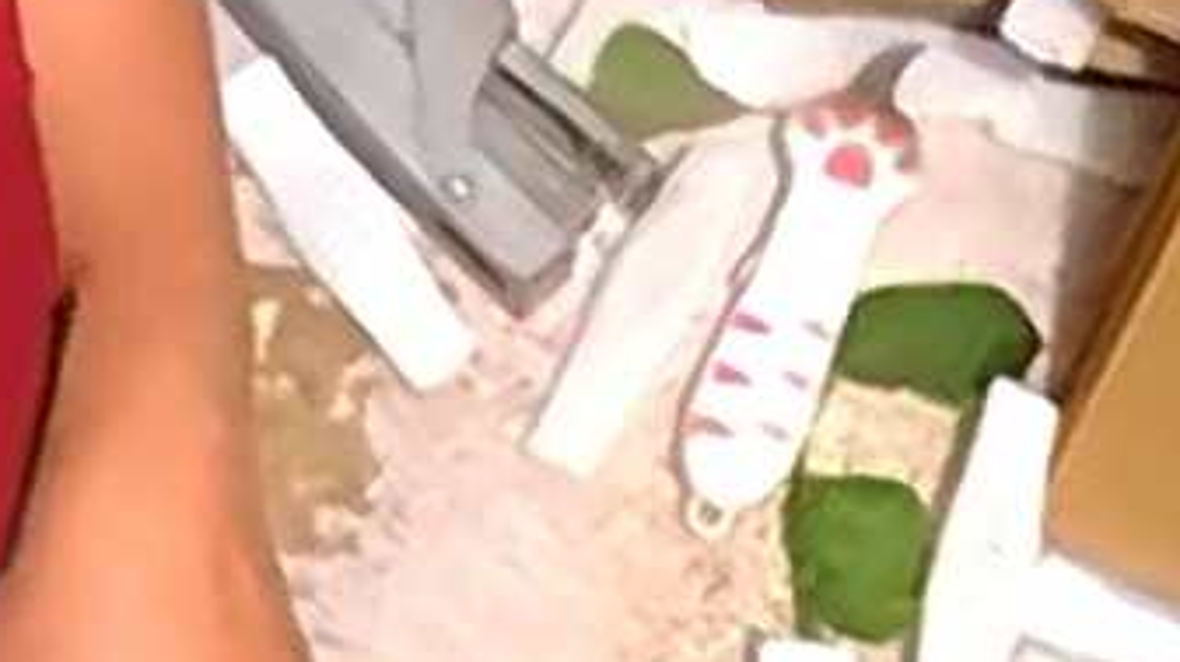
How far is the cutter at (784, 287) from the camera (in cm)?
58.2
